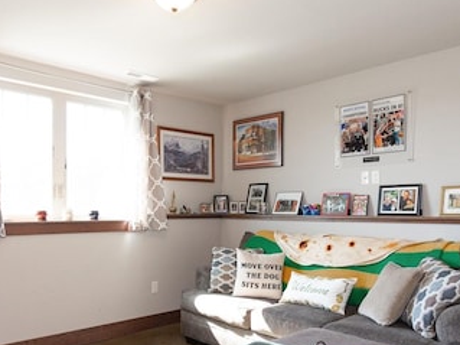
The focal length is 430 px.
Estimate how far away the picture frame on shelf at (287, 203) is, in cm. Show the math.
Endpoints: (273, 203), (301, 203)
Actual span ≈ 29.1 cm
Span in the image = 301 − 273 = 28 px
Depth = focal length × actual span / span in the image = 430 × 29.1 / 28 = 446.9 cm
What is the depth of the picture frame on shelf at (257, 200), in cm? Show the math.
Endpoints: (258, 182), (255, 214)
Actual span ≈ 35.1 cm
Span in the image = √((258 − 255)² + (214 − 182)²) = 32 px
Depth = focal length × actual span / span in the image = 430 × 35.1 / 32 = 471.7 cm
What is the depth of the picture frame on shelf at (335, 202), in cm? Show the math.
Endpoints: (321, 204), (351, 204)
Actual span ≈ 28.6 cm
Span in the image = 351 − 321 = 30 px
Depth = focal length × actual span / span in the image = 430 × 28.6 / 30 = 409.9 cm
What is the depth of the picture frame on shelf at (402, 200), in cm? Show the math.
Endpoints: (378, 199), (422, 199)
Actual span ≈ 37.6 cm
Span in the image = 422 − 378 = 44 px
Depth = focal length × actual span / span in the image = 430 × 37.6 / 44 = 367.5 cm
